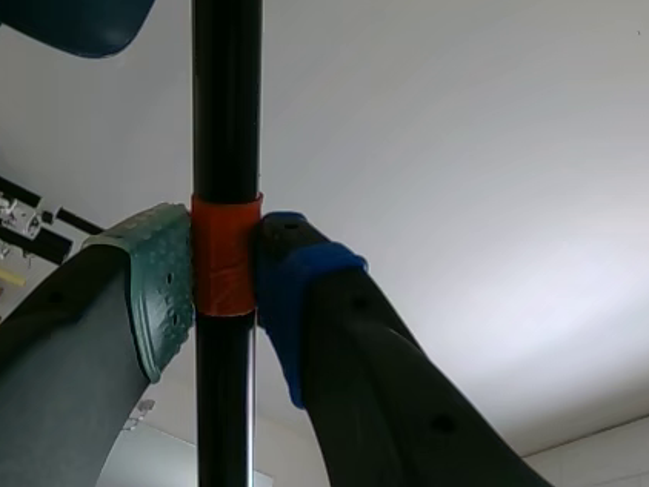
Input: Need to know if the spot at pixel (x=437, y=324) is further from the camera than the spot at pixel (x=555, y=125). Format: JSON
Output: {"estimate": true}
Input: How far is the spot at pixel (x=592, y=438) from the spot at pixel (x=646, y=111) (m)? Format: JSON
Output: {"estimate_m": 1.30}
Input: What's the depth to the spot at pixel (x=646, y=111) (m)? Format: JSON
Output: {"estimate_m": 1.10}
Input: Which is nearer to the camera, would you say: the spot at pixel (x=137, y=152) or the spot at pixel (x=592, y=438)? Format: JSON
Output: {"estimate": "spot at pixel (x=137, y=152)"}
Input: How far away does the spot at pixel (x=8, y=198) sit from the point where this was shot (m)? Format: JSON
Output: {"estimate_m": 1.58}
Input: Give me the depth of the spot at pixel (x=597, y=91). [m] Format: JSON
Output: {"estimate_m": 1.08}
Input: Please estimate how far the spot at pixel (x=555, y=125) lies from the spot at pixel (x=8, y=198). [m] Format: JSON
Output: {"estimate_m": 1.37}
